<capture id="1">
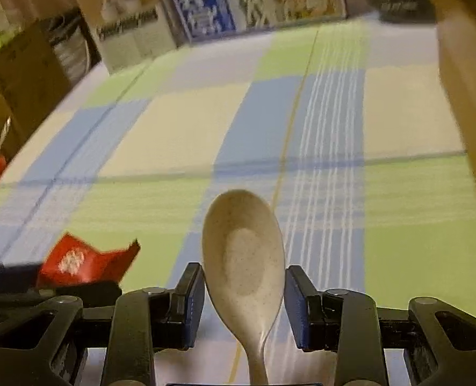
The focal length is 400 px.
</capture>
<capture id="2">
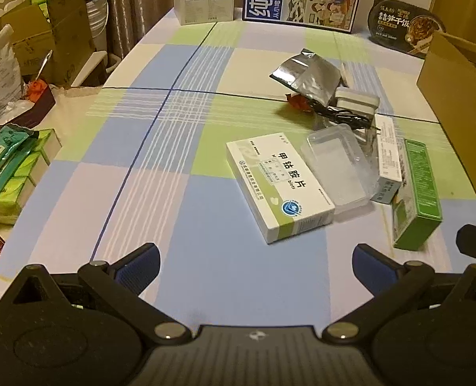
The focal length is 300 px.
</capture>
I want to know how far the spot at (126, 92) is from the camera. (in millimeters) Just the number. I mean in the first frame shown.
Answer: 595
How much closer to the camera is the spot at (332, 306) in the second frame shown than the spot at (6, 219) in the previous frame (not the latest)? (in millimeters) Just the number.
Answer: 202
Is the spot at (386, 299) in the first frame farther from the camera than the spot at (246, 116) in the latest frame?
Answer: No.
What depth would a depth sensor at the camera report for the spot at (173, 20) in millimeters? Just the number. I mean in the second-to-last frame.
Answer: 647
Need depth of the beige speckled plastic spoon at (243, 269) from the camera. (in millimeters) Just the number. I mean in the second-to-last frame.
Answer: 149
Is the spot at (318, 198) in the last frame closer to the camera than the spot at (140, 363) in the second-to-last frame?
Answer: No.
